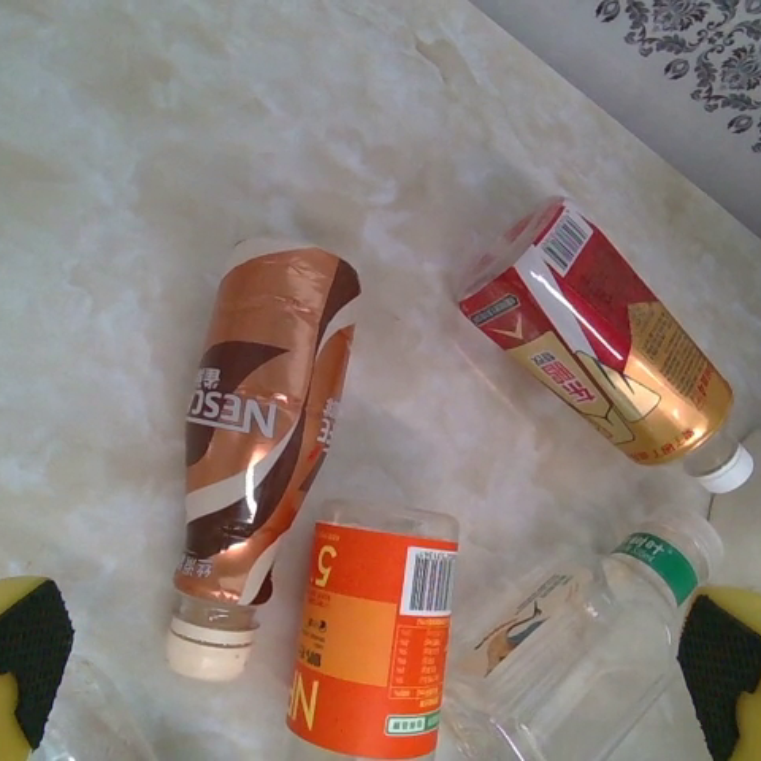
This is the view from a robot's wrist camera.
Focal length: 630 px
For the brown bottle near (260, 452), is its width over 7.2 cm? No.
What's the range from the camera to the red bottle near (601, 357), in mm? Around 295 mm.
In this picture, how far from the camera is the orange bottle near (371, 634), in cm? Around 22.2 cm.
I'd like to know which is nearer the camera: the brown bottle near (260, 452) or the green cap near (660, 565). The brown bottle.
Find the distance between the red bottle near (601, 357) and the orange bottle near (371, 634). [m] Around 0.166 m.
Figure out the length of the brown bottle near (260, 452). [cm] Around 16.2 cm.
